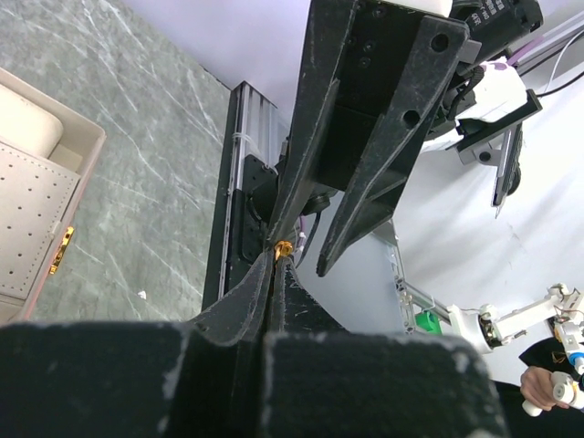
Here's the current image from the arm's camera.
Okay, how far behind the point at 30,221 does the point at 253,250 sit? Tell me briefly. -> Roughly 26.9 centimetres farther from the camera.
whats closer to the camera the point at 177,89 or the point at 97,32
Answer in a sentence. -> The closer one is the point at 97,32.
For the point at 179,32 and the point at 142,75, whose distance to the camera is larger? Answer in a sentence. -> The point at 179,32, it's more distant.
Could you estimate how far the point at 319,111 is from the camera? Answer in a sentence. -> I'd estimate 16.4 centimetres.
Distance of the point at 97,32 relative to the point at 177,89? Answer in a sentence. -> The distance is about 12.2 centimetres.
